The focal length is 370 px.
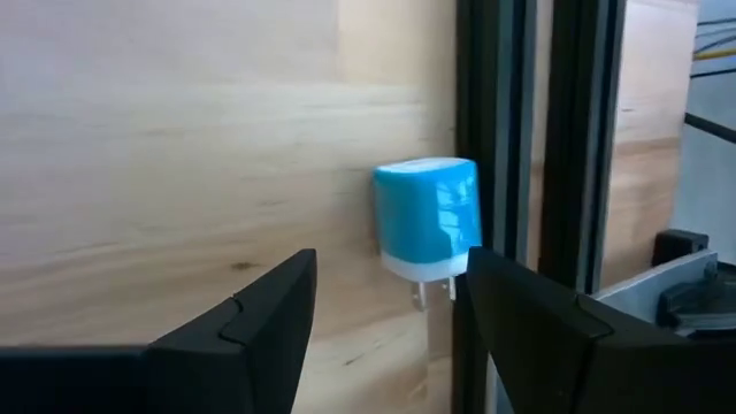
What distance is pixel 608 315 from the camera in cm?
6.5

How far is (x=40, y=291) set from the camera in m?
0.100

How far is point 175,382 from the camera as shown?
0.041m

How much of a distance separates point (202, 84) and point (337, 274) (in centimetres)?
7.7

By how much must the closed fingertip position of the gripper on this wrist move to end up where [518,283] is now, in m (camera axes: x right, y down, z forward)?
(0.022, -0.002, -0.030)

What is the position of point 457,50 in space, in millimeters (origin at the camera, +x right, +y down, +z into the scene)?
(36, -62, 147)

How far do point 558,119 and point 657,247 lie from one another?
137 mm

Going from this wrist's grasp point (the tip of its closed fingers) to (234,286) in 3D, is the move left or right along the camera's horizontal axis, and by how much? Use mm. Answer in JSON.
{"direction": "left", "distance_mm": 54}

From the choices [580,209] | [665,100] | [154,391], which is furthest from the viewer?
[665,100]

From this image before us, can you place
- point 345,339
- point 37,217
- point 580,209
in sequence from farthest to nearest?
point 580,209, point 345,339, point 37,217

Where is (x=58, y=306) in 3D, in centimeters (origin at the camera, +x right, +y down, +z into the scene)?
(-8.5, 2.7, 10.2)

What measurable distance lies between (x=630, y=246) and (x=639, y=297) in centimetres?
4.4

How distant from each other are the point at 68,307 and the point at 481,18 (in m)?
0.164

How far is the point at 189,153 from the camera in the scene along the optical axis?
111 mm

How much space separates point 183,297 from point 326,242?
49 millimetres

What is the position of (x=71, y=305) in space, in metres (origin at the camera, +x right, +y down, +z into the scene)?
(-0.082, 0.027, 0.103)

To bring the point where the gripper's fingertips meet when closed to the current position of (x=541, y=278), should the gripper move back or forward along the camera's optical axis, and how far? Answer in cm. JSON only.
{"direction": "back", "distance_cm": 2.8}

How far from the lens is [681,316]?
19.9 cm

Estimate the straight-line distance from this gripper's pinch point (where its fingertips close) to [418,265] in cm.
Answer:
1.2

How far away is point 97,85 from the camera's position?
99 millimetres

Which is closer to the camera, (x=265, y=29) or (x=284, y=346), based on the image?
(x=284, y=346)

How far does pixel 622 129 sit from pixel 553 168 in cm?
6.6

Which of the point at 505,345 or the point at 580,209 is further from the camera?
the point at 580,209

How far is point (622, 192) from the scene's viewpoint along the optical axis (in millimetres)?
214

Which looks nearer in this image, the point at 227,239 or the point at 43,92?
the point at 43,92

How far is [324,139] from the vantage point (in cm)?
13.0

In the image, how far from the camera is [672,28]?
0.692 ft
